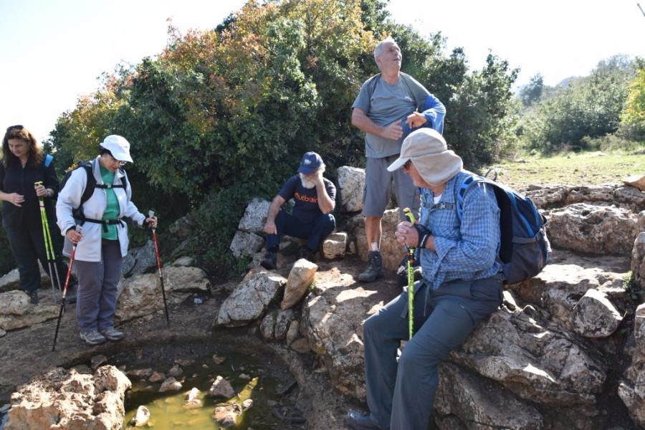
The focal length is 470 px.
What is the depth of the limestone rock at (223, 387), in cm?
469.5
